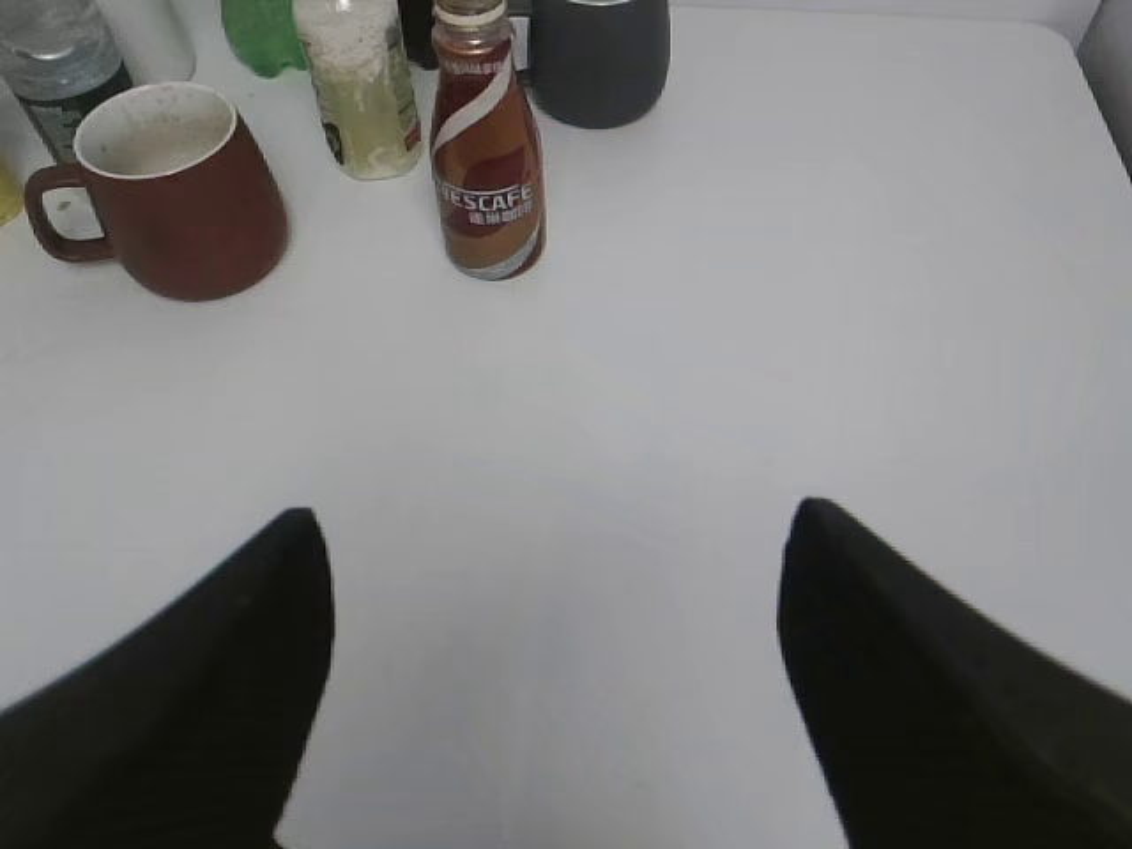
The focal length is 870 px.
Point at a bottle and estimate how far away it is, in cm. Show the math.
Location: (485, 133)
Edge pixels: (432, 143), (536, 133)
Size in pixels = √((536 - 432)² + (143 - 133)²) = 104 px
True size ≈ 5.0 cm
Distance from the camera = focal length · true size / size in pixels = 870 · 5.0 / 104 = 41.8 cm
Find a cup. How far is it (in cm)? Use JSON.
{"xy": [202, 186], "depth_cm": 41.1}
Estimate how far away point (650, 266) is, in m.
0.47
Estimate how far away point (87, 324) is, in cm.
45.3
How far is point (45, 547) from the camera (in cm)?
37.8
